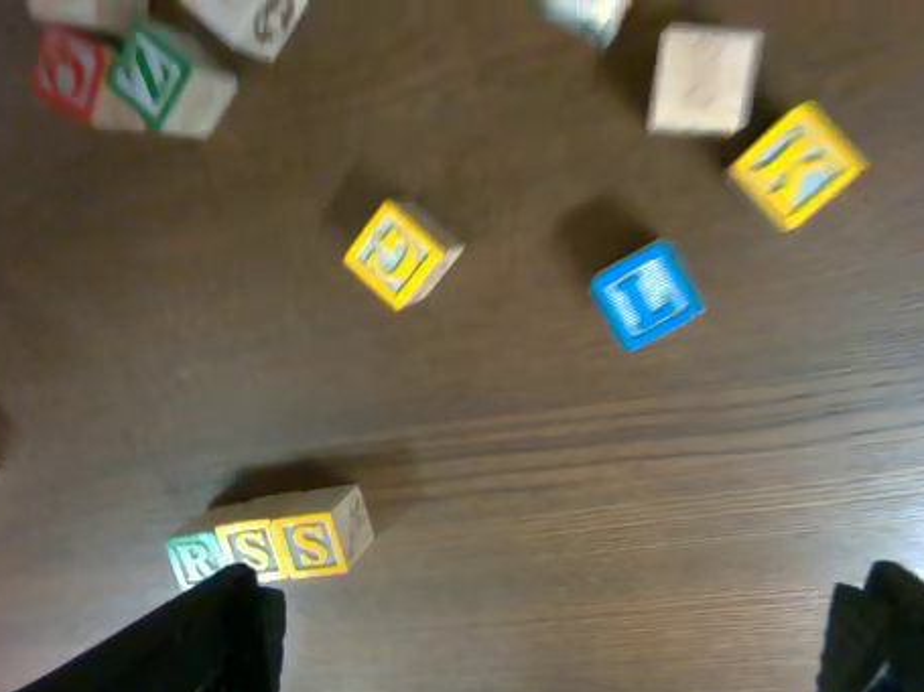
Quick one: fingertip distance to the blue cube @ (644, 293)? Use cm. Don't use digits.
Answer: Sixteen centimetres.
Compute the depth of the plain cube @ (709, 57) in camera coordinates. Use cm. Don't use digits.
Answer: Twenty-two centimetres.
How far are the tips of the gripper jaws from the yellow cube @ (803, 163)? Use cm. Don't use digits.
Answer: Nineteen centimetres.
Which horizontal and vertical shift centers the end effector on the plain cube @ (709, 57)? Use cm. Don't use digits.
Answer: Right: six centimetres / up: seven centimetres.
